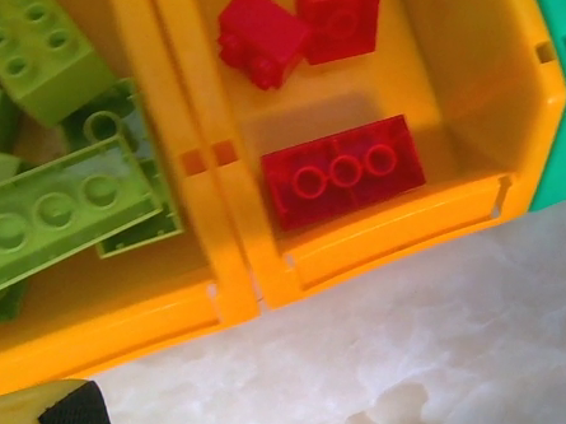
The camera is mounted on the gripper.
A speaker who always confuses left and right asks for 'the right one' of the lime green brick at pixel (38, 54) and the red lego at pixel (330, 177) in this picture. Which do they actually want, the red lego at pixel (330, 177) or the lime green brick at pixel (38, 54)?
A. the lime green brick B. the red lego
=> A. the lime green brick
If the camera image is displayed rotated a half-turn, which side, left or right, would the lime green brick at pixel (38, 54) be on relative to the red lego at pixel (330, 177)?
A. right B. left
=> A. right
